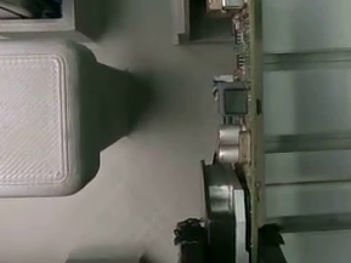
Question: From the camera's point of view, is pixel <51, 260> or the gpu at <238, 86> farther away? Reply in plain English.
Answer: Pixel <51, 260> is further away.

Question: closer one? pixel <345, 176> / pixel <239, 230>
Reply in plain English.
Answer: Pixel <239, 230> is in front.

Question: what depth is pixel <335, 150> at
Reply in plain English.
Answer: It's roughly 22.9 cm from the lens.

